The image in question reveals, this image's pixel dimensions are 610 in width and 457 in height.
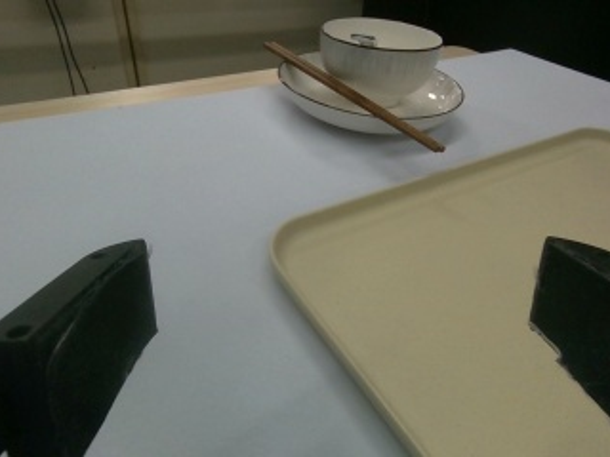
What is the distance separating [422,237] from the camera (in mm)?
262

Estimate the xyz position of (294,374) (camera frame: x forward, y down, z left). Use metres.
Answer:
(0.185, 0.066, 0.005)

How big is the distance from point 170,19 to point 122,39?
177mm

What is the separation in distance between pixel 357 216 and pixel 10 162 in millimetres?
252

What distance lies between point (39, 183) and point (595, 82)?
0.647 m

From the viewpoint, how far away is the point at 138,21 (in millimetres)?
1327

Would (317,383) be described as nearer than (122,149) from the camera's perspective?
Yes

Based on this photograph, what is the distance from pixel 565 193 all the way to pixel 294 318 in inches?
9.57

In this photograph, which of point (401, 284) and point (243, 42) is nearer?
point (401, 284)

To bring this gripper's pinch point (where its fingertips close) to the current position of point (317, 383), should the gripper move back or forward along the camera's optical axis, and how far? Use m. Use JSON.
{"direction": "forward", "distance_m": 0.070}

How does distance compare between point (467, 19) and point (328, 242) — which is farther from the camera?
point (467, 19)

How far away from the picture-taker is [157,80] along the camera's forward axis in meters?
1.468

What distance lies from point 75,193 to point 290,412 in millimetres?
205

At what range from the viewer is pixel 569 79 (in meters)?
0.551

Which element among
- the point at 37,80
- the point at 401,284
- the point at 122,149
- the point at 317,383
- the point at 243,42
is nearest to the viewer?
the point at 317,383

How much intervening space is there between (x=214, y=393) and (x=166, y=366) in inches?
1.02

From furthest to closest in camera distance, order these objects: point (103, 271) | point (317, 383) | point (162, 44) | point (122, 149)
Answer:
point (162, 44) > point (122, 149) > point (317, 383) > point (103, 271)

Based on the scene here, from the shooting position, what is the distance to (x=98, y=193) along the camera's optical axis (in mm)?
275

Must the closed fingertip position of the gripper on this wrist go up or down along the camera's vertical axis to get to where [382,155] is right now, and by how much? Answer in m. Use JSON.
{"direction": "up", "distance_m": 0.068}

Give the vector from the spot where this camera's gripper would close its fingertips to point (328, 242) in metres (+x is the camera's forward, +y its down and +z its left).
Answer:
(0.138, 0.002, -0.005)

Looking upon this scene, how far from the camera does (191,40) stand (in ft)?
4.799

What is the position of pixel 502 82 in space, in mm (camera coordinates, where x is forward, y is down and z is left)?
(517, -182, -247)

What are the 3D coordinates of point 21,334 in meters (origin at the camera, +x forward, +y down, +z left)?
(0.060, 0.016, 0.042)

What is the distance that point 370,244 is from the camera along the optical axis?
0.828 feet

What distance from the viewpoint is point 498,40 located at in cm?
120.7

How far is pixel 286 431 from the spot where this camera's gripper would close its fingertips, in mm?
93

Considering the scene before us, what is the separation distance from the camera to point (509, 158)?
34.3 cm
